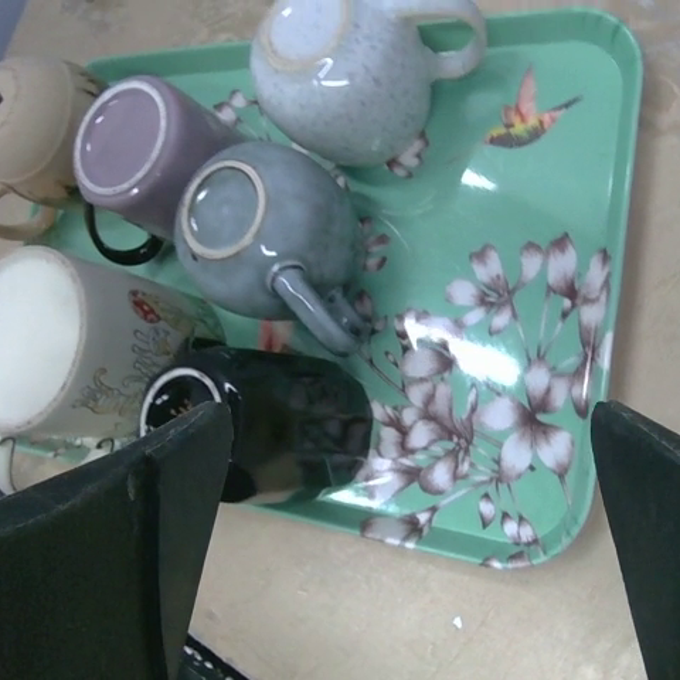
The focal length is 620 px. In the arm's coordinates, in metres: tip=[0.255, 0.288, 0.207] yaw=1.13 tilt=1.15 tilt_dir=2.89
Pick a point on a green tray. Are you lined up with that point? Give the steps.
Green tray: pixel (490, 282)
Going straight down, the gripper lands at: (552, 451)
Gap right in the image ≈ -0.029 m
Gap up in the image ≈ 0.095 m
Image right, in the arm's axes = (cos(yaw), sin(yaw)) = (cos(1.13), sin(1.13)) = (0.427, 0.904)
Image up, in the arm's axes = (-sin(yaw), cos(yaw)) = (-0.904, 0.427)
Move = gap right × image right + gap up × image up = -0.029 × (0.427, 0.904) + 0.095 × (-0.904, 0.427) = (-0.098, 0.014) m
New position = tip + move = (0.255, 0.288) + (-0.098, 0.014) = (0.157, 0.302) m
Length of the move = √((-0.098)² + 0.014²) = 0.099 m
Lined up (within 0.02 m)? 0.099 ≥ 0.02, so no
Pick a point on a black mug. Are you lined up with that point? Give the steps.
Black mug: pixel (298, 403)
Going straight down, the gripper lands at: (552, 451)
Gap right in the image ≈ -0.109 m
Gap up in the image ≈ 0.022 m
Image right, in the arm's axes = (cos(yaw), sin(yaw)) = (cos(1.13), sin(1.13)) = (0.427, 0.904)
Image up, in the arm's axes = (-sin(yaw), cos(yaw)) = (-0.904, 0.427)
Move = gap right × image right + gap up × image up = -0.109 × (0.427, 0.904) + 0.022 × (-0.904, 0.427) = (-0.066, -0.089) m
New position = tip + move = (0.255, 0.288) + (-0.066, -0.089) = (0.189, 0.199) m
Length of the move = √((-0.066)² + (-0.089)²) = 0.111 m
Lined up (within 0.02 m)? 0.111 ≥ 0.02, so no
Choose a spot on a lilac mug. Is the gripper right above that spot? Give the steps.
Lilac mug: pixel (148, 138)
Going straight down, the gripper lands at: (552, 451)
Gap right in the image ≈ -0.200 m
Gap up in the image ≈ 0.172 m
Image right, in the arm's axes = (cos(yaw), sin(yaw)) = (cos(1.13), sin(1.13)) = (0.427, 0.904)
Image up, in the arm's axes = (-sin(yaw), cos(yaw)) = (-0.904, 0.427)
Move = gap right × image right + gap up × image up = -0.200 × (0.427, 0.904) + 0.172 × (-0.904, 0.427) = (-0.241, -0.107) m
New position = tip + move = (0.255, 0.288) + (-0.241, -0.107) = (0.014, 0.181) m
Length of the move = √((-0.241)² + (-0.107)²) = 0.264 m
Lined up (within 0.02 m)? 0.264 ≥ 0.02, so no
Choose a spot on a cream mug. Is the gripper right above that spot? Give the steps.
Cream mug: pixel (72, 329)
Going straight down, the gripper lands at: (552, 451)
Gap right in the image ≈ -0.217 m
Gap up in the image ≈ 0.059 m
Image right, in the arm's axes = (cos(yaw), sin(yaw)) = (cos(1.13), sin(1.13)) = (0.427, 0.904)
Image up, in the arm's axes = (-sin(yaw), cos(yaw)) = (-0.904, 0.427)
Move = gap right × image right + gap up × image up = -0.217 × (0.427, 0.904) + 0.059 × (-0.904, 0.427) = (-0.146, -0.171) m
New position = tip + move = (0.255, 0.288) + (-0.146, -0.171) = (0.109, 0.117) m
Length of the move = √((-0.146)² + (-0.171)²) = 0.225 m
Lined up (within 0.02 m)? 0.225 ≥ 0.02, so no
